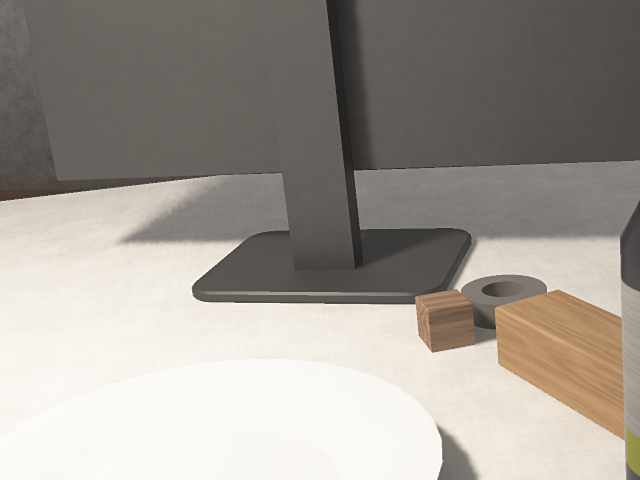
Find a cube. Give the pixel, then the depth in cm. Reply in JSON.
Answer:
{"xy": [445, 320], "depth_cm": 68.1}

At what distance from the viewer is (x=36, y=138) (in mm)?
4848

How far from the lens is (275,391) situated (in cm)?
62.3

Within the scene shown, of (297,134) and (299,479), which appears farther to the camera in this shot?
(297,134)

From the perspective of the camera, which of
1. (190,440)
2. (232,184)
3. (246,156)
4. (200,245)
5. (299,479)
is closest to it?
(299,479)

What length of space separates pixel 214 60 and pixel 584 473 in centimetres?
48.6

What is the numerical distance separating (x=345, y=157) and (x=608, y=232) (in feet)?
0.837

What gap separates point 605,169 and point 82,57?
57.4 centimetres

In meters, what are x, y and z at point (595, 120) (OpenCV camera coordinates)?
(0.212, -0.092, 0.767)

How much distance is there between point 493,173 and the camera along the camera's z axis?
1138mm

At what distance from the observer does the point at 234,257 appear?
91.2 centimetres

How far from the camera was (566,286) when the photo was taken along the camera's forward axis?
77.7 centimetres

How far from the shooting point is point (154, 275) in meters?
0.921

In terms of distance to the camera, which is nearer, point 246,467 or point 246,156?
point 246,467

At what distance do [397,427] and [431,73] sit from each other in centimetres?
34.2

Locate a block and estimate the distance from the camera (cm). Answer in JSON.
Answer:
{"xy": [566, 353], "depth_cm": 57.8}

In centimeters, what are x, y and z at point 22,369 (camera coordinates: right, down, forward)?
(-22.1, 9.6, 74.1)

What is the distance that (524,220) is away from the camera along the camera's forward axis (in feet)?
3.129

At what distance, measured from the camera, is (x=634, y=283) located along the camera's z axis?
0.457m
